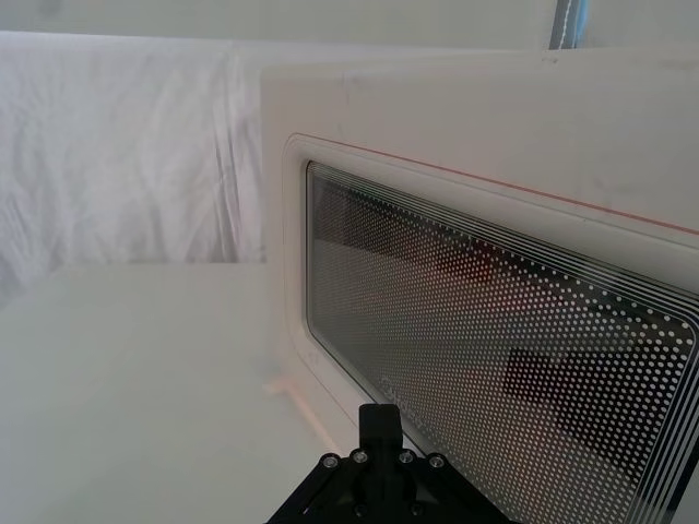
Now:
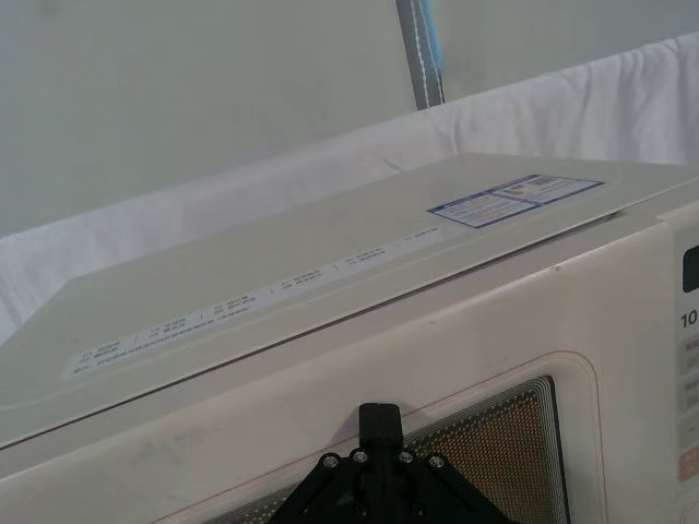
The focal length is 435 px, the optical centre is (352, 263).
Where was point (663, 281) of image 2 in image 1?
out of view
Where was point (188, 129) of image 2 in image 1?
[359, 22]
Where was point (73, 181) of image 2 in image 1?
[260, 35]
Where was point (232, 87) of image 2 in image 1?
out of view
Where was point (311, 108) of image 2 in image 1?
[460, 38]
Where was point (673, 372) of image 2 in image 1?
out of view
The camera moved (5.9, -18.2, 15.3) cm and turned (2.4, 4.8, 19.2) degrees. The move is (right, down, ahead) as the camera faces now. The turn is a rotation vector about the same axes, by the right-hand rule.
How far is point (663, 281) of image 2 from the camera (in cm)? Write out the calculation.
Match in image 1: out of view, so can't triangulate
Depth ≈ 20.9 cm
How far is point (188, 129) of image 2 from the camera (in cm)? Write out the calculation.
Match in image 1: (359, 22)
Lens distortion: small
With the camera's turn undone = (359, 22) rotated by (-2.4, -4.8, -19.2) degrees = (248, 60)
Disparity in y = 60 - 129 = -69 px
Pixels from centre = 60 - 263 = -203 px
Depth = (focal length · move down - pixels from centre · move ahead) / disparity = (435 · (-18.2) - (-203) · 15.3) / (-69) = (-7917 - (-3105.9)) / (-69) = -4811.1 / (-69) = 69.7 cm
